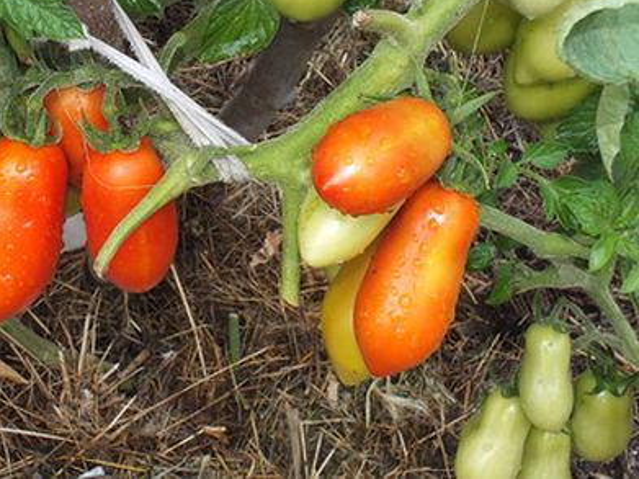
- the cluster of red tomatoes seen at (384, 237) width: 2.9 in.
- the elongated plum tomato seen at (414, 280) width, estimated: 1.6 in.
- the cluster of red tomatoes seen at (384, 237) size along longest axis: 4.6 in.
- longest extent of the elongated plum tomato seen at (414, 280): 3.3 in.
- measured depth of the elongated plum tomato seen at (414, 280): 36.8 in.
